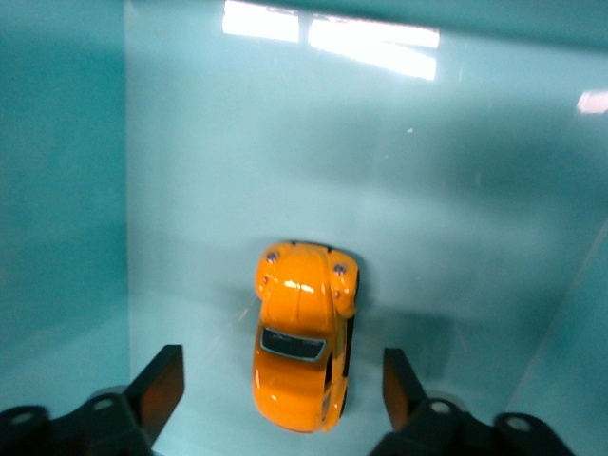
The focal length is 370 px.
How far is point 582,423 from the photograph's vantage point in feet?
0.485

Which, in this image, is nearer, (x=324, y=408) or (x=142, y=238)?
(x=324, y=408)

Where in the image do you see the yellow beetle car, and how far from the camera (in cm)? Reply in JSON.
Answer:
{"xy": [301, 346], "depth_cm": 15.8}

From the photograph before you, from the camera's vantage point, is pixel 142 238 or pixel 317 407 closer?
pixel 317 407

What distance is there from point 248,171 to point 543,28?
0.422ft

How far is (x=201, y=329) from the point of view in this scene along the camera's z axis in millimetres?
214

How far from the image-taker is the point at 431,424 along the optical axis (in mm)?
100

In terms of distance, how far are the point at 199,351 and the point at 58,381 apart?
7.0 cm

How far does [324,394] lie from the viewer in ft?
0.524

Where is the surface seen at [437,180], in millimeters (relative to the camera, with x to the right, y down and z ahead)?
(55, -22, 156)

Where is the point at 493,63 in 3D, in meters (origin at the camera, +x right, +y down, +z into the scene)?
(0.070, -0.064, 0.138)

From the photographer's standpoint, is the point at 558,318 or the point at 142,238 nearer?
the point at 558,318

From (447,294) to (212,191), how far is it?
0.124m

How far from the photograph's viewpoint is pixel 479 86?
142 millimetres

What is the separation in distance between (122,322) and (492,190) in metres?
0.212

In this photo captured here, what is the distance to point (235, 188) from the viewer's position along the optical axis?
0.183m

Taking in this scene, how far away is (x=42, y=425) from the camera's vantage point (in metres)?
0.101

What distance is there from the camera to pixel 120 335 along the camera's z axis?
0.723 feet
